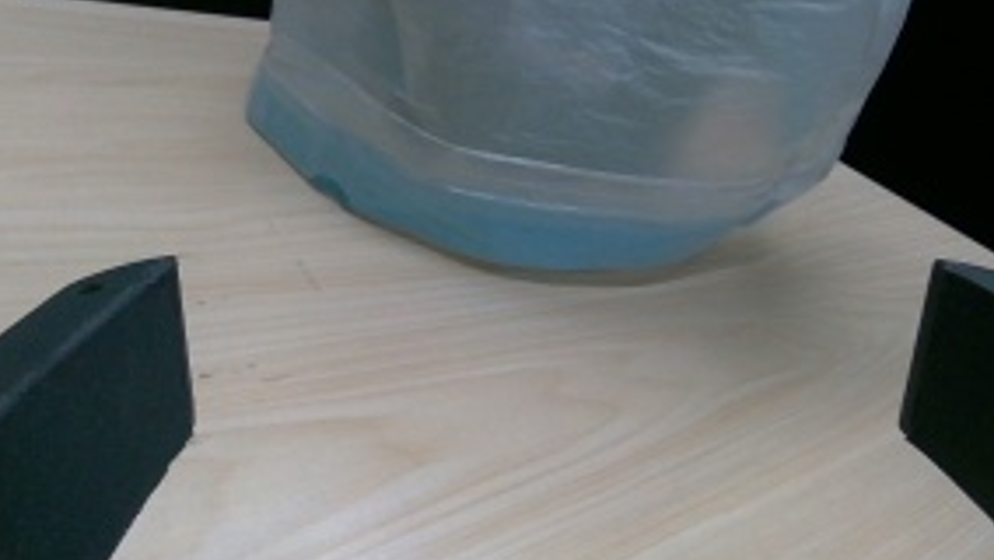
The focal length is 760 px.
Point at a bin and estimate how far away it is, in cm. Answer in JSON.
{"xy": [579, 43], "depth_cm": 28.1}
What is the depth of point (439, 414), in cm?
23.8
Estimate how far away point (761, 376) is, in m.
0.315
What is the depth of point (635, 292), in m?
0.344
